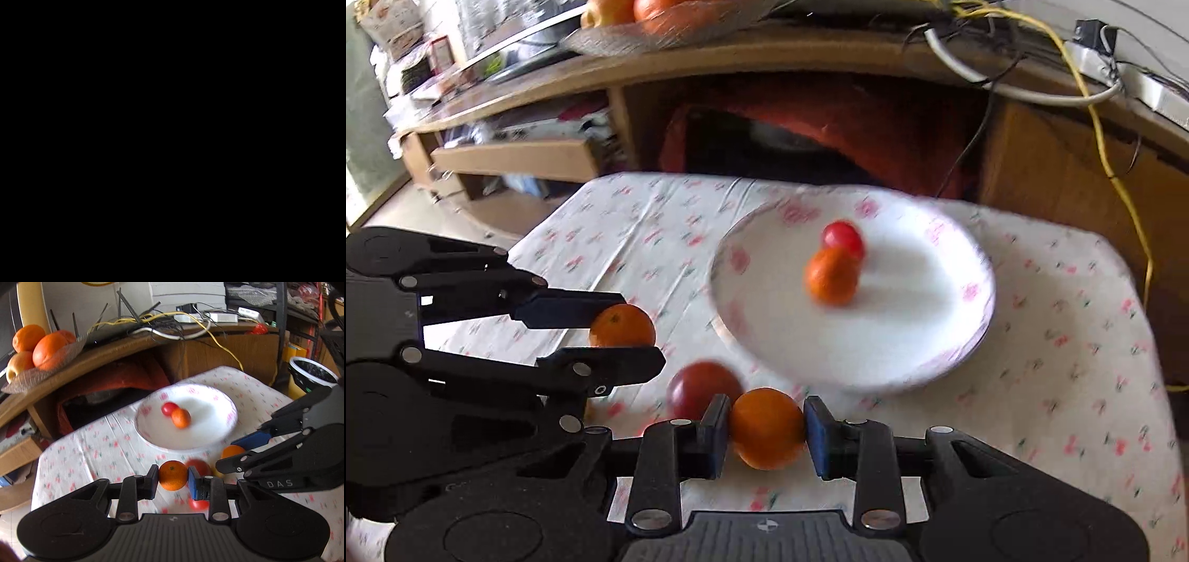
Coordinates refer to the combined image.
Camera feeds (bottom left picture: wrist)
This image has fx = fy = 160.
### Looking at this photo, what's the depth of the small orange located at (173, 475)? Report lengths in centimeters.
14.1

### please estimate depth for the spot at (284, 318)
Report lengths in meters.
0.412

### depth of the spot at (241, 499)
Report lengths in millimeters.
79

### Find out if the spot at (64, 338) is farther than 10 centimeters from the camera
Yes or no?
yes

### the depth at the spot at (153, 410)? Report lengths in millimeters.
321

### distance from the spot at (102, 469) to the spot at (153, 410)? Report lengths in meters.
0.153

